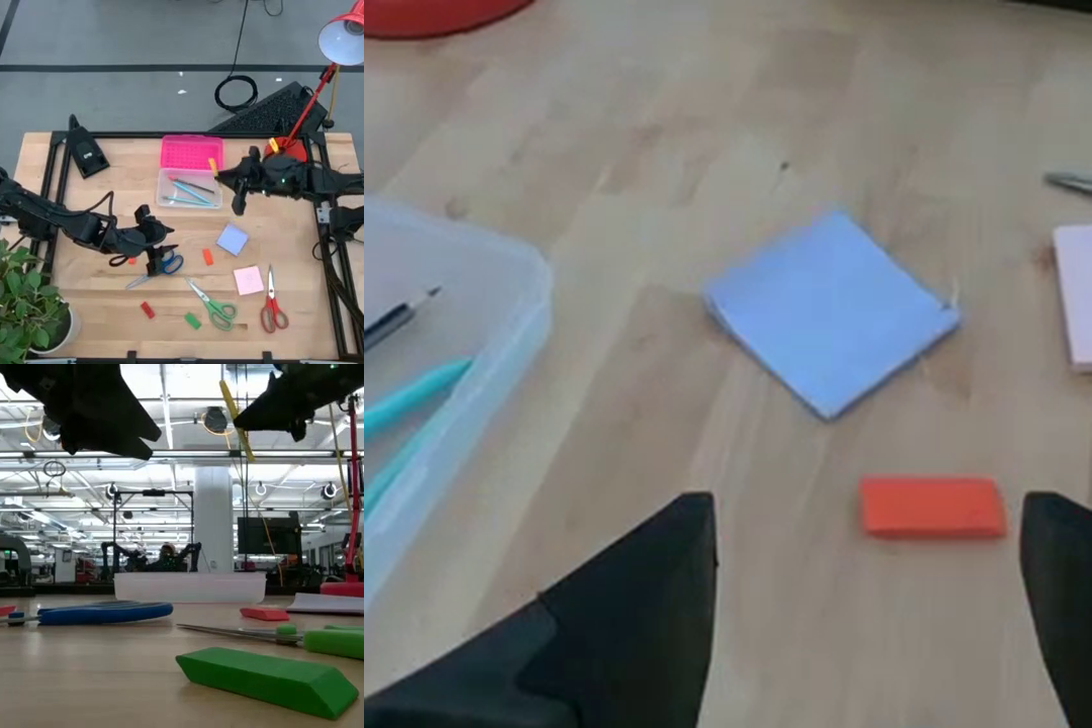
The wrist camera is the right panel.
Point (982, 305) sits 13.4 inches from the camera.
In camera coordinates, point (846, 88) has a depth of 17.4 inches.
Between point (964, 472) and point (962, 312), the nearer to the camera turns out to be point (964, 472).
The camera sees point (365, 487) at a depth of 11.6 inches.
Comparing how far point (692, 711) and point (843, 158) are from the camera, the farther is point (843, 158).
